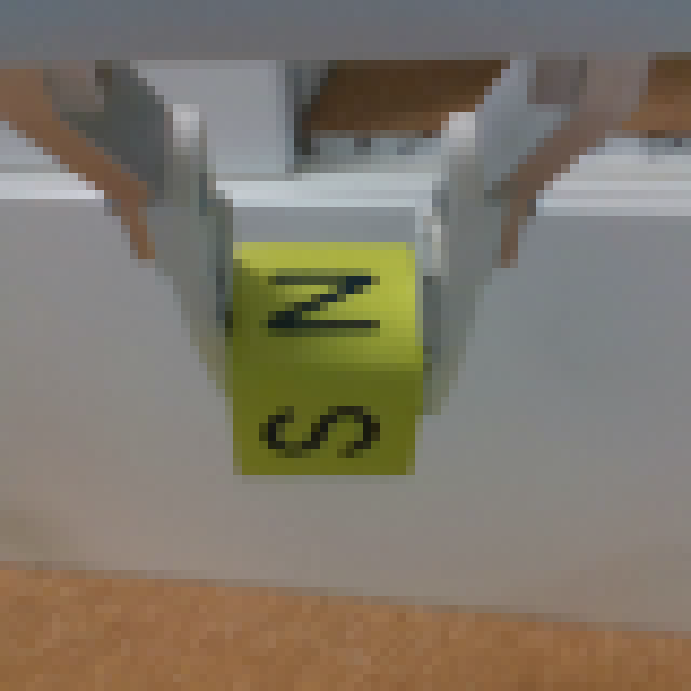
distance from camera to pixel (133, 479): 0.49 m.
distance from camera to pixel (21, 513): 0.52 m.
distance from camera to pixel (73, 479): 0.50 m.
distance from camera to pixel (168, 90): 0.37 m.
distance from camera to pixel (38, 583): 0.54 m.
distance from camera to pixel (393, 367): 0.17 m.
